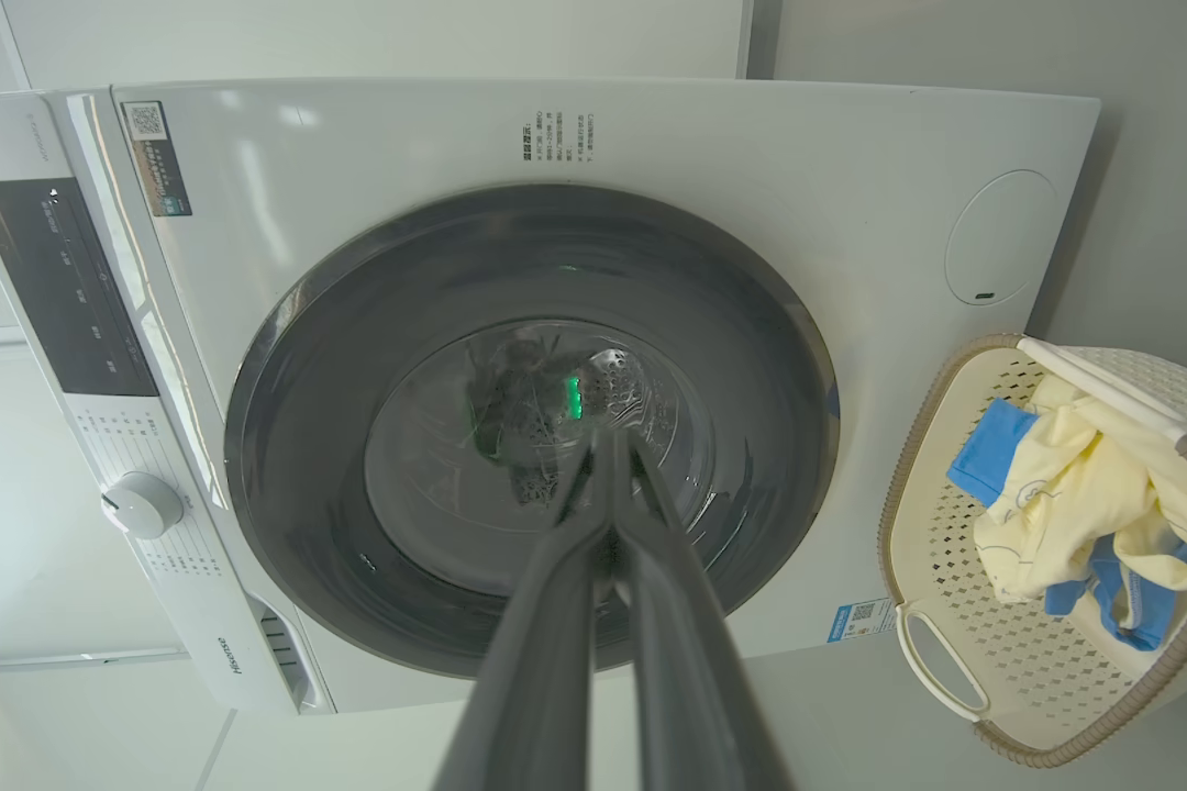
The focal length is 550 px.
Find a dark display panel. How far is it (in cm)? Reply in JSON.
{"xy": [68, 285], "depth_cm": 31.9}
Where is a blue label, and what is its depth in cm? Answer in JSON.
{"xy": [863, 619], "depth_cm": 57.8}
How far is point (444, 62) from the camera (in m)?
0.787
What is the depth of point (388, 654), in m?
0.447
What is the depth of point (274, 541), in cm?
37.9
